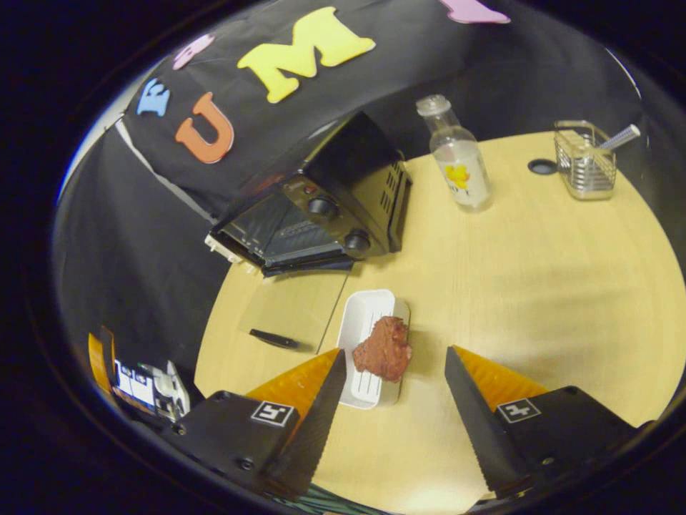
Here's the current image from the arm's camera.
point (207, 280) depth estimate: 102.5 centimetres.
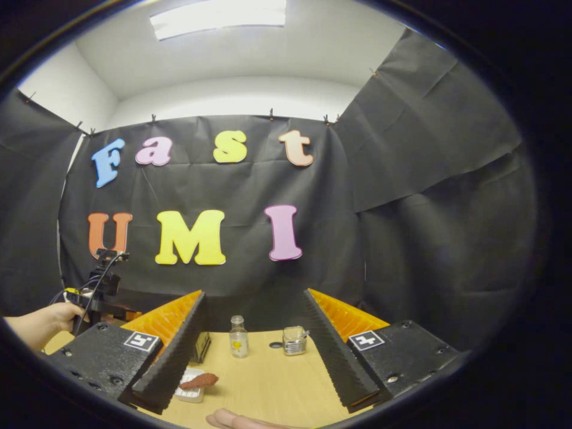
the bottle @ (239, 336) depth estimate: 48.7 centimetres.
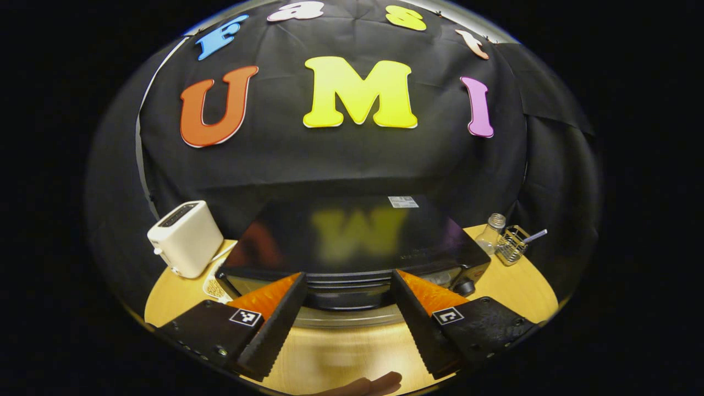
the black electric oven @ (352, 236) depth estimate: 19.6 centimetres.
